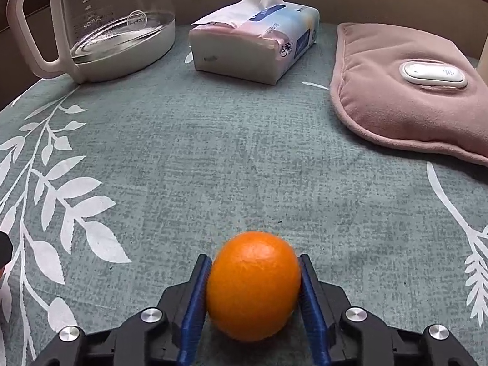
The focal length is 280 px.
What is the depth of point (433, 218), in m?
0.136
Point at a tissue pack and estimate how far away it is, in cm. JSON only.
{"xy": [253, 39], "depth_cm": 20.9}
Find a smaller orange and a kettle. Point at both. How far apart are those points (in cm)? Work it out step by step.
Smaller orange: at (253, 288), depth ≈ 9.4 cm
Kettle: at (113, 21), depth ≈ 25.2 cm
Gap across the image ≈ 28.3 cm
Depth gap = 25.2 − 9.4 = 15.8 cm
Distance = √(gap across the image² + depth gap²) = √(28.3² + 15.8²) = 32.4 cm
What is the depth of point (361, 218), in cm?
14.2
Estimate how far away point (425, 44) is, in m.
0.205
